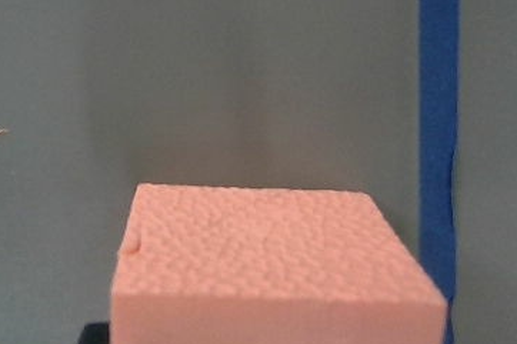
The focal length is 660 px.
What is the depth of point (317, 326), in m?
0.11
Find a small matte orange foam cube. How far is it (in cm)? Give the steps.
Location: (276, 319)
Edge pixels: (112, 319), (444, 319)
Apparent size = 444 - 112 = 332 px
Actual size ≈ 5.7 cm
Depth = focal length * actual size / apparent size = 660 * 5.7 / 332 = 11.3 cm
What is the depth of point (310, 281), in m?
0.12
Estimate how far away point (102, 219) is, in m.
0.17
